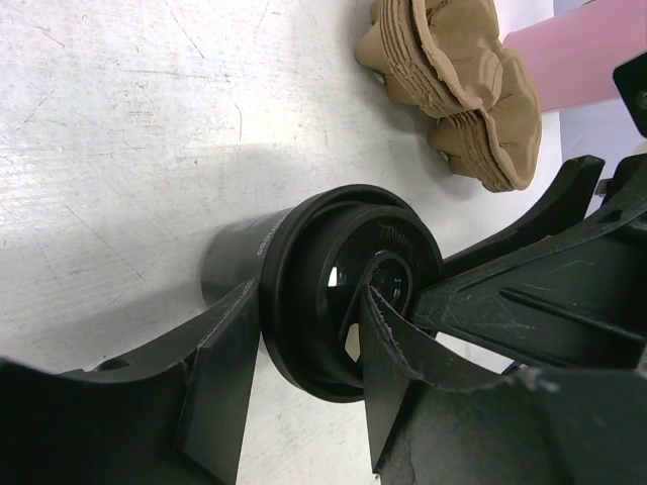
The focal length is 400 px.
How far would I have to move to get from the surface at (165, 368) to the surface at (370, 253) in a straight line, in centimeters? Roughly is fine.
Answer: 9 centimeters
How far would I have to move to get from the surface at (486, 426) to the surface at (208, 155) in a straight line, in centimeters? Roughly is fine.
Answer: 21 centimeters
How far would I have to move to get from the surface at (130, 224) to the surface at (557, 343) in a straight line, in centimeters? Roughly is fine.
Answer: 20 centimeters
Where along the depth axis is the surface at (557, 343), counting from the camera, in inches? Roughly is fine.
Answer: 6 inches
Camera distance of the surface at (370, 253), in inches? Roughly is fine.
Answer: 6 inches
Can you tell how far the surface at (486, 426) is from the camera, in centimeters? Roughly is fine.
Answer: 4 centimeters
